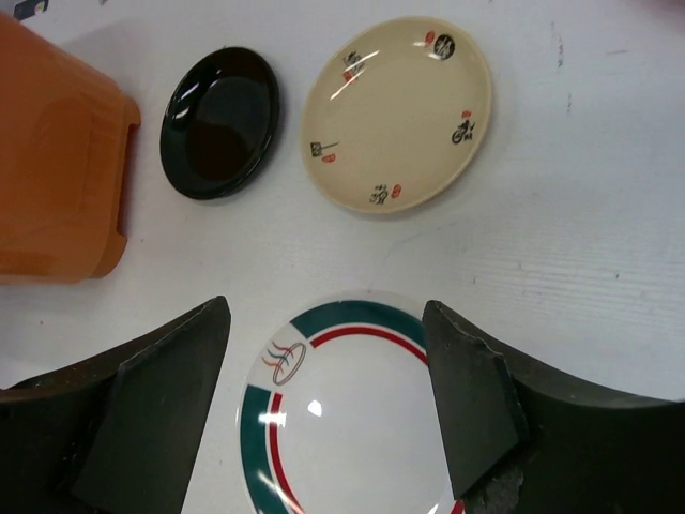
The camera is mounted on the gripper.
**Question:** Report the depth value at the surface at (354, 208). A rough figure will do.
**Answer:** I'd say 31cm.

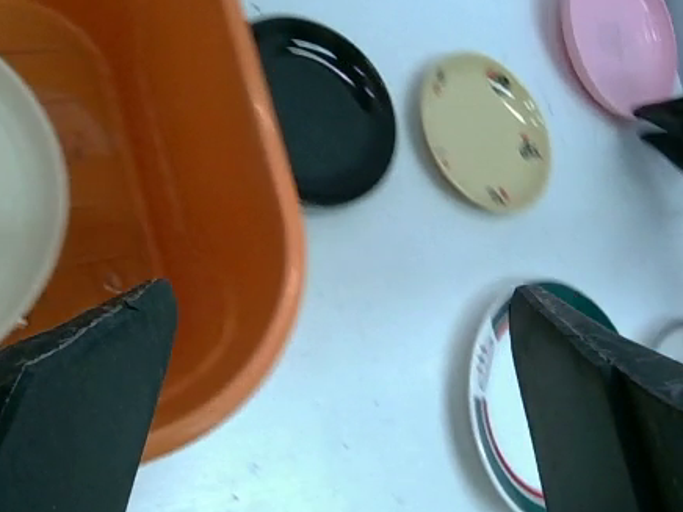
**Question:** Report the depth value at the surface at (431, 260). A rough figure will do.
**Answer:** I'd say 49cm.

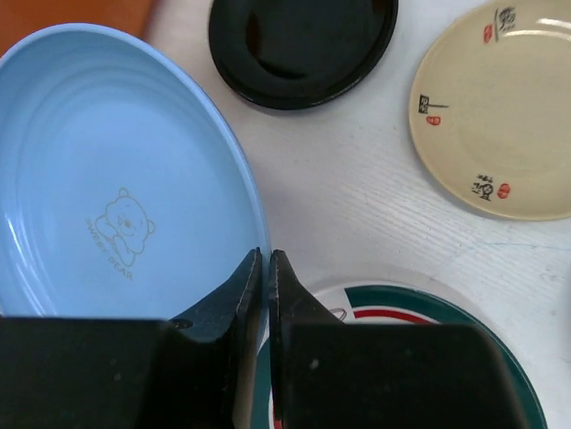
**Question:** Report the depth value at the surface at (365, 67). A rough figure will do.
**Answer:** I'd say 26cm.

